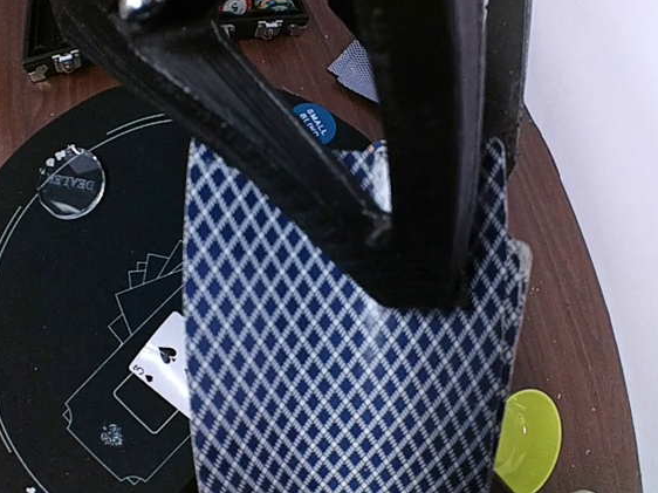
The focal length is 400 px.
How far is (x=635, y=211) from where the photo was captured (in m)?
0.42

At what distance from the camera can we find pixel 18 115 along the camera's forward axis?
0.28 metres

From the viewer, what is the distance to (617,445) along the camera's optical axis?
0.43m

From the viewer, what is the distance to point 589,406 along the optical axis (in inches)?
16.60

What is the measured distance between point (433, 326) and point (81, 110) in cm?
36.6

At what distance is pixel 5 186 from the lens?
26.2cm

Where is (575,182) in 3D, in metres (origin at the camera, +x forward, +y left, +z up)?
(0.489, -0.352, 0.091)

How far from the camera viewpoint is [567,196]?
500 mm

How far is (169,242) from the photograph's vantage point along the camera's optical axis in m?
0.30

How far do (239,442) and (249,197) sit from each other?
4.0 centimetres

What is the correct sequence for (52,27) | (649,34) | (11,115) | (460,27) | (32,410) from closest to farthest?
1. (460,27)
2. (32,410)
3. (11,115)
4. (52,27)
5. (649,34)

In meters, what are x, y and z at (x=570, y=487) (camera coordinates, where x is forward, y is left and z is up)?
(0.382, -0.310, -0.314)

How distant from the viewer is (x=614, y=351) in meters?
0.46

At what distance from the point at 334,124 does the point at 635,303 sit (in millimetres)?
474

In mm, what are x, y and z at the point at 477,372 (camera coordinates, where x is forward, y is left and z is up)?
(61, -25, -21)

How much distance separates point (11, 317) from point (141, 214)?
5.58 inches

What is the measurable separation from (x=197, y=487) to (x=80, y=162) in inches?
12.35

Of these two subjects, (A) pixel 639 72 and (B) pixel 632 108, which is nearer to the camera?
(A) pixel 639 72

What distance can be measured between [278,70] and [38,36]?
0.26 m

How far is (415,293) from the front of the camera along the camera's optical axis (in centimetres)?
6.3

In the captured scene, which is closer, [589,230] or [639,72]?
[639,72]

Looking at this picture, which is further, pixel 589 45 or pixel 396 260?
pixel 589 45

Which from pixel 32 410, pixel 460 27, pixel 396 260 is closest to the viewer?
pixel 460 27
